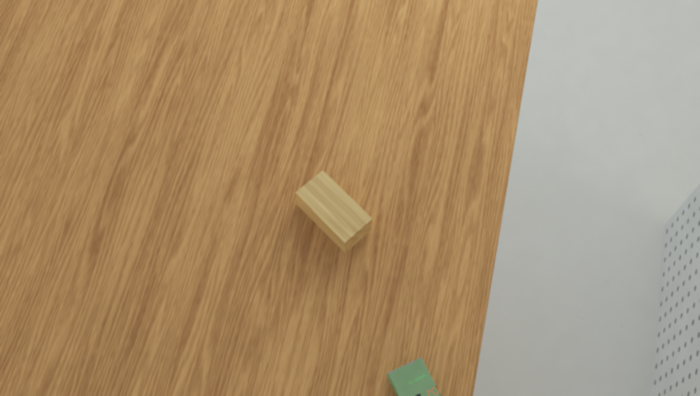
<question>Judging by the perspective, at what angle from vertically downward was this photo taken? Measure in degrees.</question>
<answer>24</answer>
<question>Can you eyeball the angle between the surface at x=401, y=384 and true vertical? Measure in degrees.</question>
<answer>90</answer>
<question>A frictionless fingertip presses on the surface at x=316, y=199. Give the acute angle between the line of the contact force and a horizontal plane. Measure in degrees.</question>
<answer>90</answer>
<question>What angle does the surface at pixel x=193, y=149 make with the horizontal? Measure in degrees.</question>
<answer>0</answer>
